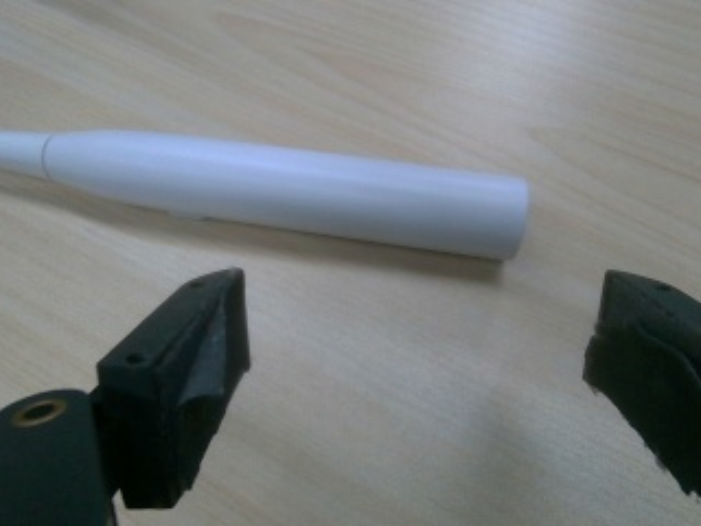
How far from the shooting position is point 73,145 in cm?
15.3

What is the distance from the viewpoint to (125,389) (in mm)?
64

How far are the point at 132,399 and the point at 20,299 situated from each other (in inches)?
4.34

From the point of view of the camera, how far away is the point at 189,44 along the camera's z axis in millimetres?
205

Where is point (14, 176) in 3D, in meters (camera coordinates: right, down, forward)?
(-0.117, -0.030, 0.172)

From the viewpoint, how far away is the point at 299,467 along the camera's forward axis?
4.93 inches

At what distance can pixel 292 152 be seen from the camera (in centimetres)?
15.1

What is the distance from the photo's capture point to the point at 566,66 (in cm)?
19.8

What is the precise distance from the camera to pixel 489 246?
0.469 ft

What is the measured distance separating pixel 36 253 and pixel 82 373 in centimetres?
4.6

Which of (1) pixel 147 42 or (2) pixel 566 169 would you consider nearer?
(2) pixel 566 169

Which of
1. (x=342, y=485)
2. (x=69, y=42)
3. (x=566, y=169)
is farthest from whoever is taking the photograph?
(x=69, y=42)

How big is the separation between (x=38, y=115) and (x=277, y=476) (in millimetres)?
161

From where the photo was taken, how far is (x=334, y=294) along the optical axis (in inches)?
5.85

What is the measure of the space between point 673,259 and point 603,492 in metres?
0.08

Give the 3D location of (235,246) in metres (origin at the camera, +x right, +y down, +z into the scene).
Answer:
(-0.037, -0.005, 0.157)

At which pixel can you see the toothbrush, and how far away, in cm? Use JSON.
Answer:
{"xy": [288, 191], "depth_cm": 14.4}

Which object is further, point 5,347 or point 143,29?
point 143,29
